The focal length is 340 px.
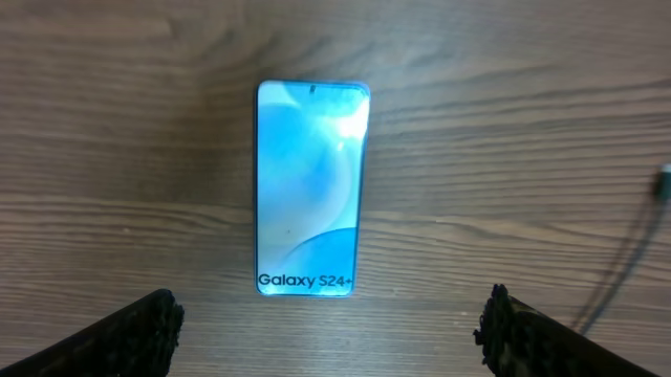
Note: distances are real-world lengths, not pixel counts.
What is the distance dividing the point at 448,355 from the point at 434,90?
0.22 metres

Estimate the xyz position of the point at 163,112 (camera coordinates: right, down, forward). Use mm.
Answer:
(-117, -52, 230)

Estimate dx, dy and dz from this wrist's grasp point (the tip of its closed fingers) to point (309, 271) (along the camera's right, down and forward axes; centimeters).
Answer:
(-1.9, 2.8, 16.0)

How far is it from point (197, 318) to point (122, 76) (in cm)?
18.6

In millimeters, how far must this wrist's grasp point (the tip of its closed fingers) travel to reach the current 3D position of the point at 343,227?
154

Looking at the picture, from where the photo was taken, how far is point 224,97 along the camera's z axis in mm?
230

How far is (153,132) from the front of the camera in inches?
9.15

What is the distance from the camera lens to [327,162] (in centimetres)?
23.7

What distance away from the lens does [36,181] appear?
0.23m

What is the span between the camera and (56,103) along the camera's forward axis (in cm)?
22.3

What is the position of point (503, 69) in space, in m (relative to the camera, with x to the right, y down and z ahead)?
(0.118, -0.085, 0.240)

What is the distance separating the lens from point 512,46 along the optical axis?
0.775 feet

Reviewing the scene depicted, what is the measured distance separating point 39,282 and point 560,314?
0.42 m

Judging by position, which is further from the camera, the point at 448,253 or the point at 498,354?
the point at 448,253

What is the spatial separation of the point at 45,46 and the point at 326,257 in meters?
0.23

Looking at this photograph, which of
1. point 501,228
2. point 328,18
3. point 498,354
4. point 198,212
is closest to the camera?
point 498,354

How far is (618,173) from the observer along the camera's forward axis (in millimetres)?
265

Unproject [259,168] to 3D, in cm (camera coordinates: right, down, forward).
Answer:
(-5.3, -1.5, 23.5)

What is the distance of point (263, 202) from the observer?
24.1 cm

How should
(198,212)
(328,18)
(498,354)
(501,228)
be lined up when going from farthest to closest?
(501,228), (198,212), (328,18), (498,354)

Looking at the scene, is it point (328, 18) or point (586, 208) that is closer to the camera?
point (328, 18)

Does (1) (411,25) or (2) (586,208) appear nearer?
(1) (411,25)

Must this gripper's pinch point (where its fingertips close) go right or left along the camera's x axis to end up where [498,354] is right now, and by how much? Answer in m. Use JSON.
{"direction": "right", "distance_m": 0.045}

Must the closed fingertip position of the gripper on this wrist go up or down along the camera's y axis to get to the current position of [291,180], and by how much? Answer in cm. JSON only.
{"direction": "up", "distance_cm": 4.0}

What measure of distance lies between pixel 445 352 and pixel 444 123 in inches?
7.74

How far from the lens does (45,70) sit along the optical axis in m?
0.22

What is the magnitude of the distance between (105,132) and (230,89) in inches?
3.55
